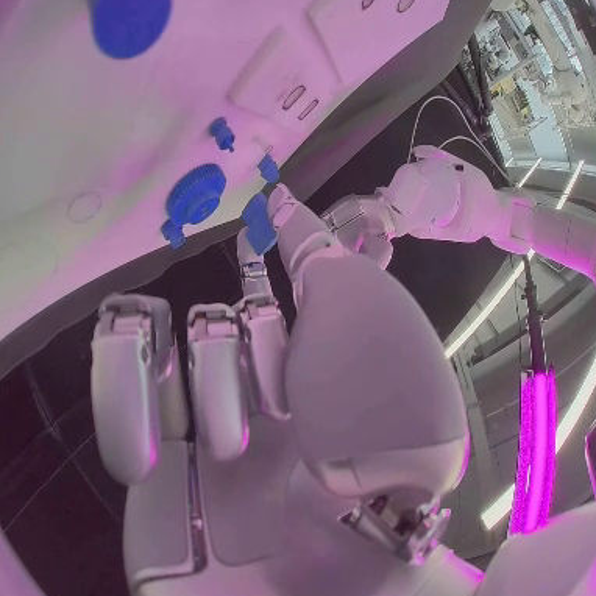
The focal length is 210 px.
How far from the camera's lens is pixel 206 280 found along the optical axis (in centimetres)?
73.2

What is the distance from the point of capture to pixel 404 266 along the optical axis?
1.026m

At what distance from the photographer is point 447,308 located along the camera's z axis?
109.5 centimetres

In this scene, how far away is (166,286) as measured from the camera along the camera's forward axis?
0.625 meters

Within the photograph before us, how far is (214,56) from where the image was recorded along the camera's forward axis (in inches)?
2.98

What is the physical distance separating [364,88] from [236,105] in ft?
0.666

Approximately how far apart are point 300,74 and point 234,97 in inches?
2.17

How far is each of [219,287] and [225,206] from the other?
0.543 meters

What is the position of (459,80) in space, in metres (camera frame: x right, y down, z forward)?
(0.558, -0.597, 0.435)

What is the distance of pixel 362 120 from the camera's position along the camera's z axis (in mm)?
343

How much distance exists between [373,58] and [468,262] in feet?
4.269

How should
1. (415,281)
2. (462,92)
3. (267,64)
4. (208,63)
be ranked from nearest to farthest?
(208,63)
(267,64)
(462,92)
(415,281)

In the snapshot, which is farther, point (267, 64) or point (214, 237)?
point (214, 237)

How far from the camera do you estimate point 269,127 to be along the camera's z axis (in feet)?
0.574

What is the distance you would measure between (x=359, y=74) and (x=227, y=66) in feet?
0.522

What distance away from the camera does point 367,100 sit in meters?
0.261

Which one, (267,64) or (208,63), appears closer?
(208,63)

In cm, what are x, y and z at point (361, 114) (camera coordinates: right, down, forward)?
(11.0, -25.8, 30.4)

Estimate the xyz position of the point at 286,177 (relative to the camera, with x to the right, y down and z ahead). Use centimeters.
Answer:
(-2.2, -17.1, 34.8)

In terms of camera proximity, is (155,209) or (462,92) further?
(462,92)

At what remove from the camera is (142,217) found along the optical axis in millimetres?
143

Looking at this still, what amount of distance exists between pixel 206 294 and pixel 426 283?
111.0 cm

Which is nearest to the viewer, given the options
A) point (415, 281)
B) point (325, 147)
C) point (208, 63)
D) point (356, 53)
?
point (208, 63)
